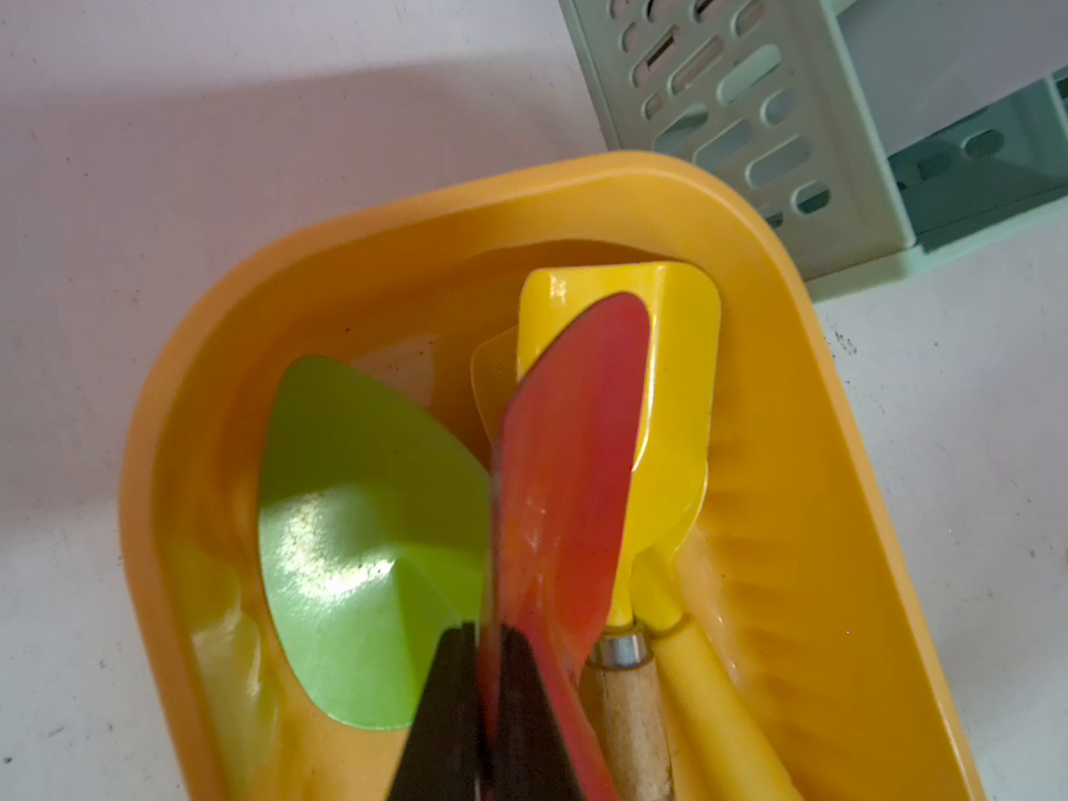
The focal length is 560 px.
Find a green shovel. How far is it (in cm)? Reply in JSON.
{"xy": [358, 548], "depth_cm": 15.1}
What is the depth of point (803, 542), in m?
0.164
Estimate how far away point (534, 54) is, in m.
0.212
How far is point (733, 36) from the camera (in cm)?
15.8
